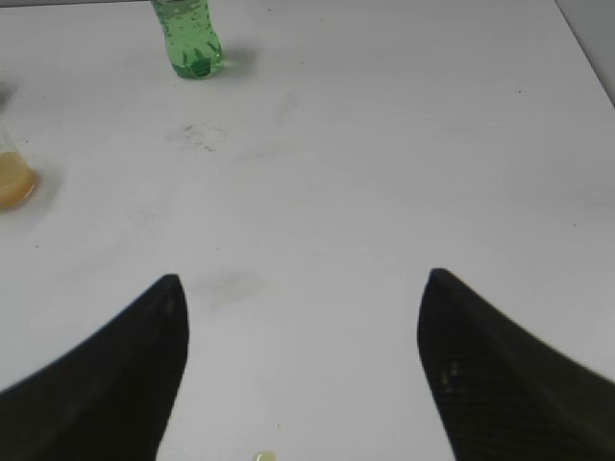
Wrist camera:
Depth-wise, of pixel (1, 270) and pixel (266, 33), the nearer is pixel (1, 270).
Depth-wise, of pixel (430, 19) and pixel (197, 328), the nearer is pixel (197, 328).
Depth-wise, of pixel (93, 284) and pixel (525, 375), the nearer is pixel (525, 375).
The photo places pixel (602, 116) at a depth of 47.2 cm.
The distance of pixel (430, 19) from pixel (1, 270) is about 53.4 cm.
